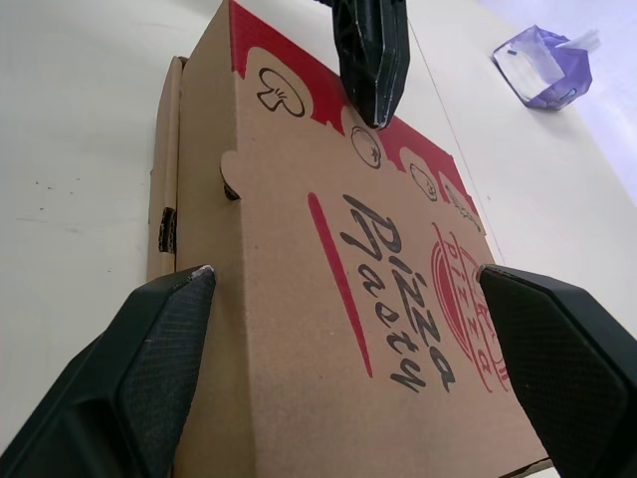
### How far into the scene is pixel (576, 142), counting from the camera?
55.6cm

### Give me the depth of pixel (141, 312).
6.9cm

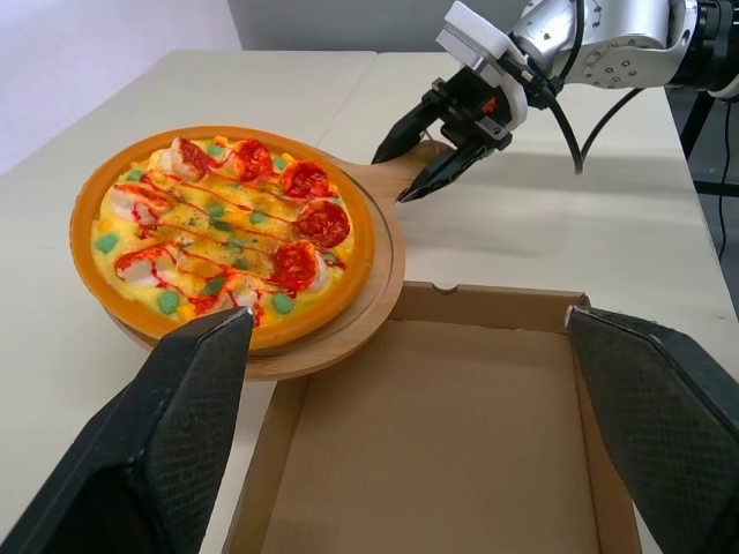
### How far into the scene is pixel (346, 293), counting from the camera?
24.1cm

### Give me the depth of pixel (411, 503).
24.7cm

